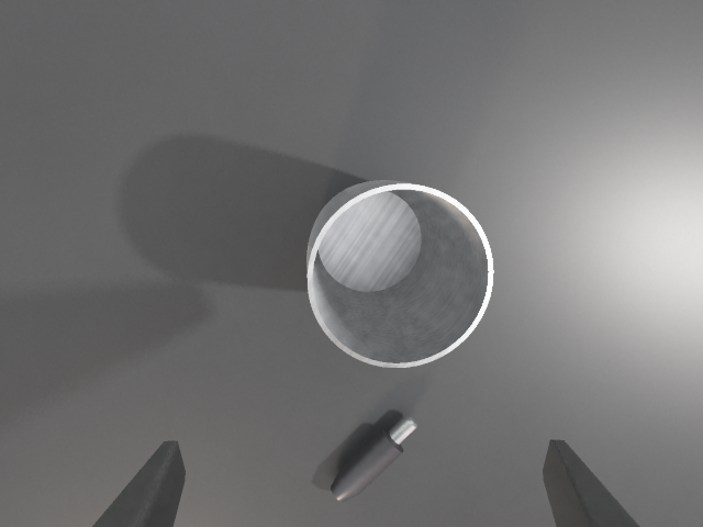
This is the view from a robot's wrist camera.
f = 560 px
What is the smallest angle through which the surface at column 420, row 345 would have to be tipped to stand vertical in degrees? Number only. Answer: 0
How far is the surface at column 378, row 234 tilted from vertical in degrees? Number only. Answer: 90
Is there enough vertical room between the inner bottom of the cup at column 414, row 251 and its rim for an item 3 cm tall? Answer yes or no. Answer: Yes.
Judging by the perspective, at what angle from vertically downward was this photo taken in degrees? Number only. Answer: 13
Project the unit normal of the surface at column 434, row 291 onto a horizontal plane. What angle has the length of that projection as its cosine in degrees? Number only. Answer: 4
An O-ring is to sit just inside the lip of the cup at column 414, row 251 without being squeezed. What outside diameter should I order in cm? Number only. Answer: 5
